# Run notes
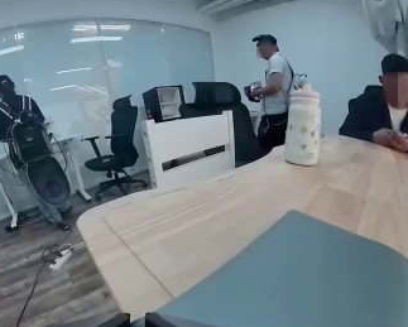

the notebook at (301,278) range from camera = 12.9 centimeters
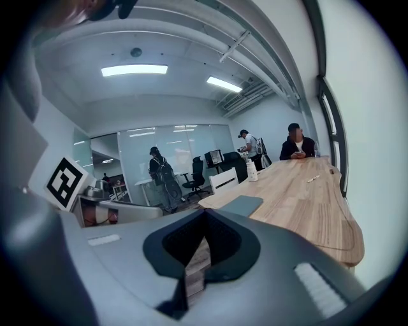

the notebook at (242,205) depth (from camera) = 43.1 centimeters
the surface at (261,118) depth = 308.1 centimeters
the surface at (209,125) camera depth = 383.7 centimeters
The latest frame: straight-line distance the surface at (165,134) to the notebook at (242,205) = 307.3 centimeters
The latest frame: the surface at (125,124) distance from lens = 222.4 centimeters
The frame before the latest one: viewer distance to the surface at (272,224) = 21.7 centimeters
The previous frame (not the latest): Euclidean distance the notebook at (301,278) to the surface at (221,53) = 431.2 centimeters
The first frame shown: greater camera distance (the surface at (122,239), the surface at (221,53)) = the surface at (221,53)
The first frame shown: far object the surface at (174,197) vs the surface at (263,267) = the surface at (174,197)
